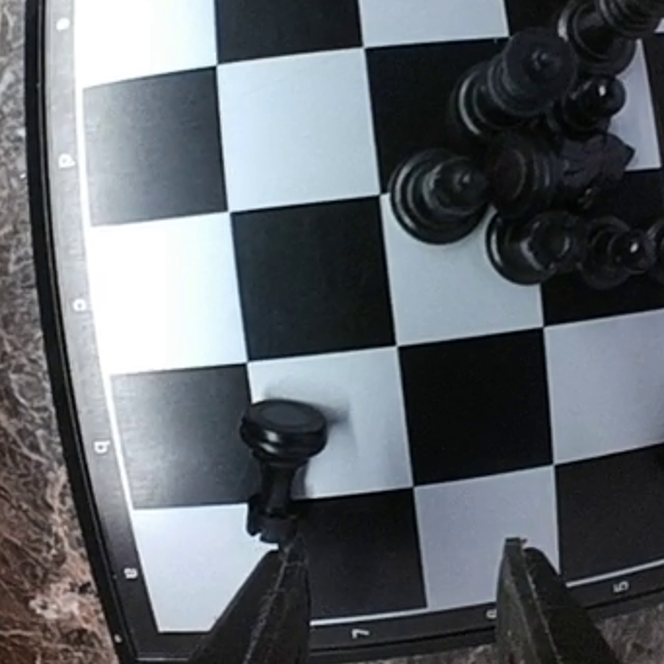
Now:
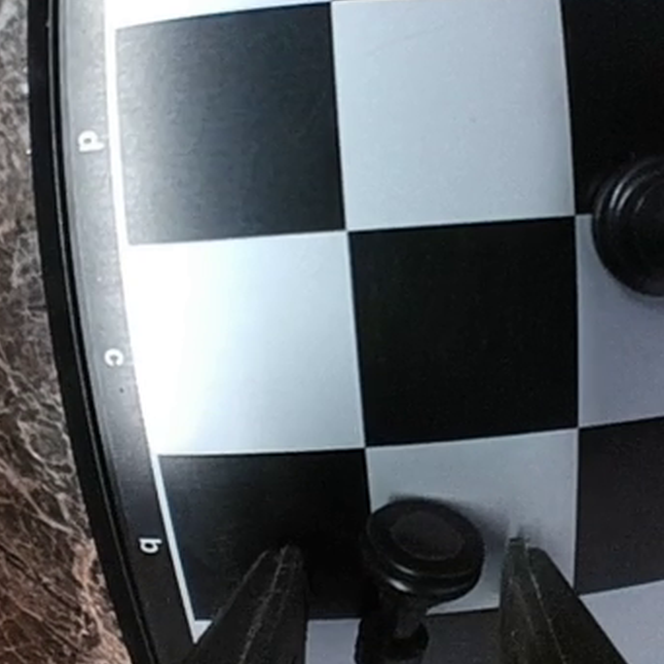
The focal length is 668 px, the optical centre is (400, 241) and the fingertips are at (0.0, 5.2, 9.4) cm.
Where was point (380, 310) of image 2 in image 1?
[252, 265]
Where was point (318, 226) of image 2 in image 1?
[211, 210]
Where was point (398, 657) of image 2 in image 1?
[275, 517]
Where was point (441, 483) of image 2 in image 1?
[302, 391]
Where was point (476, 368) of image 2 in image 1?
[319, 303]
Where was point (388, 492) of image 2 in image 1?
[263, 394]
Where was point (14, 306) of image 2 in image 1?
[10, 286]
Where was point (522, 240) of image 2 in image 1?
[345, 213]
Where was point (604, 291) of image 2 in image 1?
[406, 246]
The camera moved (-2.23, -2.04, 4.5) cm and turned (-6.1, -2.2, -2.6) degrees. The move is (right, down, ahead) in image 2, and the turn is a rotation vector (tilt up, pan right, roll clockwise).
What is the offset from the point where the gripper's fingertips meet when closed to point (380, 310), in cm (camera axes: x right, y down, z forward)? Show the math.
Same point in image 1: (252, 265)
Lens distortion: small
Corrected for the turn = (252, 265) rotated by (6.1, 2.2, 2.6) degrees = (279, 188)
Shift in y = 188 − 310 = -122 px
Pixels from centre = 188 − 241 = -53 px
Depth = (focal length × move down − pixels from centre × move ahead) / shift = (668 × (-2.04) − (-53) × 4.5) / (-122) = (-1362.72 − (-238.5)) / (-122) = -1124.22 / (-122) = 9.2 cm
Right of the camera = (x − centre x) × depth / focal length = (380 − 400) × 9.2 / 668 = -0.3 cm
Down from the camera = (y − centre y) × depth / focal length = (310 − 241) × 9.2 / 668 = 1.0 cm
Offset = (right, down, depth) − fingertips = (-0.3, 1.0, 9.2) − (0.0, 5.2, 9.4) = (-0.3, -4.2, -0.2) cm
If I closed now, would that point be between the fingertips? no
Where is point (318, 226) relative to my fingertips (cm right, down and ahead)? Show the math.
Same point in image 1: (211, 210)
Lens distortion: small
Corrected for the turn = (211, 210) rotated by (6.1, 2.2, 2.6) degrees = (240, 131)
Shift in y = 131 − 226 = -95 px
Pixels from centre = 131 − 241 = -110 px
Depth = (focal length × move down − pixels from centre × move ahead) / shift = (668 × (-2.04) − (-110) × 4.5) / (-95) = (-1362.72 − (-495)) / (-95) = -867.72 / (-95) = 9.1 cm
Right of the camera = (x − centre x) × depth / focal length = (318 − 400) × 9.1 / 668 = -1.1 cm
Down from the camera = (y − centre y) × depth / focal length = (226 − 241) × 9.1 / 668 = -0.2 cm
Offset = (right, down, depth) − fingertips = (-1.1, -0.2, 9.1) − (0.0, 5.2, 9.4) = (-1.1, -5.4, -0.3) cm
If I closed now, would that point be between the fingertips? no
